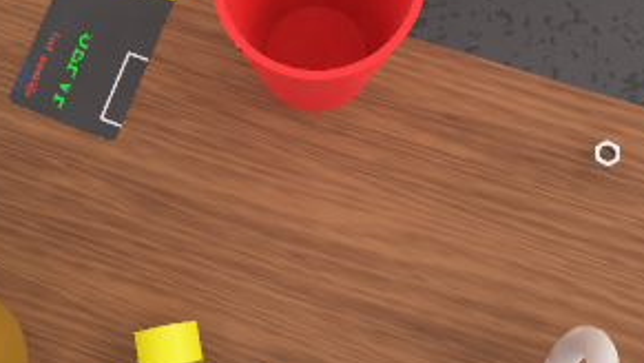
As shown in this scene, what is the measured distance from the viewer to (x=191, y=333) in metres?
0.350

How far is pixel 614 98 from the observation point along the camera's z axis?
1.268 ft

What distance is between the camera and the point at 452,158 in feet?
1.252

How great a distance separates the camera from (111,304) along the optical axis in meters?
0.370

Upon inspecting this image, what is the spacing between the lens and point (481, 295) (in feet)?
1.226

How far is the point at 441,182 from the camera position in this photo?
38.0 cm

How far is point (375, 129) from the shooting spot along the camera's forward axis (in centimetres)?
38.3
